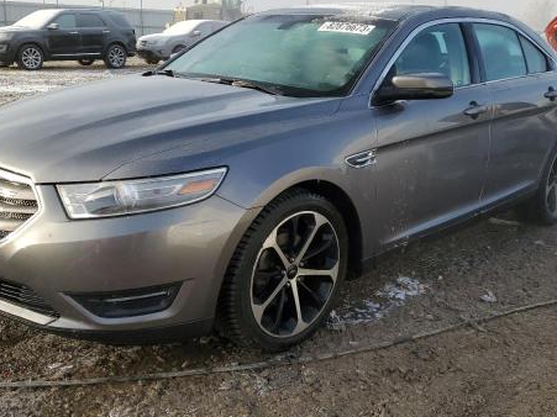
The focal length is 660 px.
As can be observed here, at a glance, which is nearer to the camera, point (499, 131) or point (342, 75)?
point (342, 75)

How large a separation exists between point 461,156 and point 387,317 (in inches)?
41.0

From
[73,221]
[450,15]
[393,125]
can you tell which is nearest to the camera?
[73,221]

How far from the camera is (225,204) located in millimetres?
2612

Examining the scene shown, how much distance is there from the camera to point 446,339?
3.28 meters

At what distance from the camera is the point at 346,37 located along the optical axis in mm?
3645

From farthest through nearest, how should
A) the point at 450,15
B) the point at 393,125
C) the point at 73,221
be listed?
the point at 450,15 → the point at 393,125 → the point at 73,221

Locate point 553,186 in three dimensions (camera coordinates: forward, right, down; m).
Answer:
(5.03, 2.09, -0.16)

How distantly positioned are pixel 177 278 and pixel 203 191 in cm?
35

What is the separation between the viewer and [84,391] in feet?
8.98

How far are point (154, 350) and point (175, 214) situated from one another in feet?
2.79

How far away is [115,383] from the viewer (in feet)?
9.19

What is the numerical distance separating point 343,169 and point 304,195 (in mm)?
264

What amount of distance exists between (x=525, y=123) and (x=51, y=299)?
326 cm

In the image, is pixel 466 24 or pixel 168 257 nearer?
pixel 168 257

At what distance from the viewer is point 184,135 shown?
2.71 meters

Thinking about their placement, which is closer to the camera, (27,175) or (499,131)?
(27,175)

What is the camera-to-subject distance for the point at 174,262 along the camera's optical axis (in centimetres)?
254

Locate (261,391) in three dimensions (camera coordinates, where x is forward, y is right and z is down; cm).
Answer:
(278, -7, 77)

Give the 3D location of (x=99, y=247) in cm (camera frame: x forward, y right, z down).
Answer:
(244, -66, 14)

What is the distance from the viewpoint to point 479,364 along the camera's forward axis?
306 centimetres

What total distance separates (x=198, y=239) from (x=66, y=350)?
3.18ft

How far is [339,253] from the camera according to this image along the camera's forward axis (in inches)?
126
